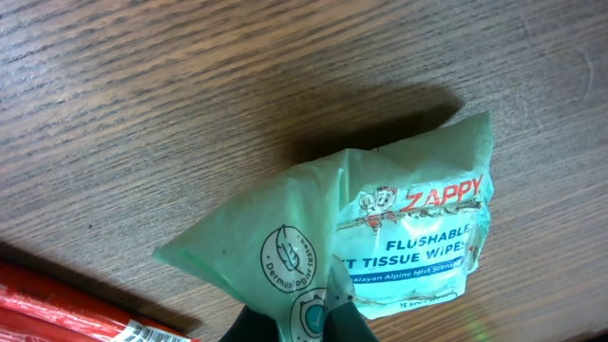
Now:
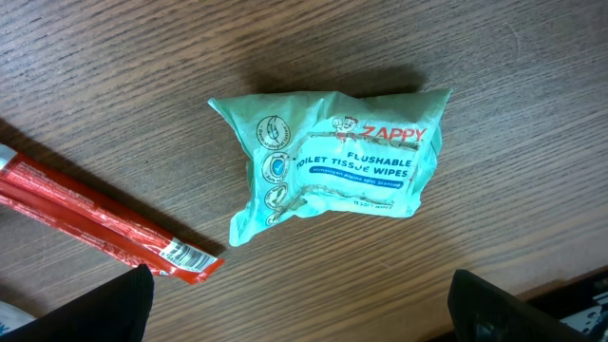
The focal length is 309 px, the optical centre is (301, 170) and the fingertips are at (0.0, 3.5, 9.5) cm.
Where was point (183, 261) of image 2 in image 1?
out of view
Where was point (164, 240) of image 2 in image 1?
[117, 326]
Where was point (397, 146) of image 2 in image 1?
[454, 211]
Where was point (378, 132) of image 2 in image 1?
[427, 199]
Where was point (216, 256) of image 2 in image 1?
[189, 337]
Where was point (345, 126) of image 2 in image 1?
[380, 203]
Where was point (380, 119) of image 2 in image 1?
[426, 178]
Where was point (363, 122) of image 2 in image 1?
[404, 189]
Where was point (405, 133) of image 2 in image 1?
[460, 189]
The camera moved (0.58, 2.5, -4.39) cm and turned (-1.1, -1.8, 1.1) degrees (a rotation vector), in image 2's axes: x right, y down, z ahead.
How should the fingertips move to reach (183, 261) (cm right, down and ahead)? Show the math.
Match in image 1: out of view, so can't triangulate
Depth by eye ~ 18.8 cm
Right of the camera = (x - centre x) * depth / focal length = (183 - 301) * 18.8 / 309 = -7.2 cm
Down from the camera = (y - centre y) * depth / focal length = (261 - 170) * 18.8 / 309 = 5.5 cm
Offset = (right, down, depth) - fingertips = (-7.2, 5.5, 18.8) - (0.0, 3.5, 9.5) = (-7.2, 2.0, 9.3) cm
Would closing now pinch that exact spot? no
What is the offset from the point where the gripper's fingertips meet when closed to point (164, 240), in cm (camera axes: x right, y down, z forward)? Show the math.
Match in image 1: (117, 326)
Lens distortion: small
Corrected for the turn = (117, 326) rotated by (1.1, 1.8, -1.1) degrees = (134, 319)
Shift in y = 319 - 240 = 79 px
Pixels from centre = 319 - 170 = 149 px
Depth = (focal length * move down - pixels from centre * move ahead) / shift = (309 * 2.5 - 149 * (-4.39)) / 79 = (772.5 - (-654.11)) / 79 = 1426.61 / 79 = 18.1 cm
Right of the camera = (x - centre x) * depth / focal length = (164 - 301) * 18.1 / 309 = -8.0 cm
Down from the camera = (y - centre y) * depth / focal length = (240 - 170) * 18.1 / 309 = 4.1 cm
Offset = (right, down, depth) - fingertips = (-8.0, 4.1, 18.1) - (0.0, 3.5, 9.5) = (-8.0, 0.6, 8.6) cm
Would closing now pinch that exact spot? no
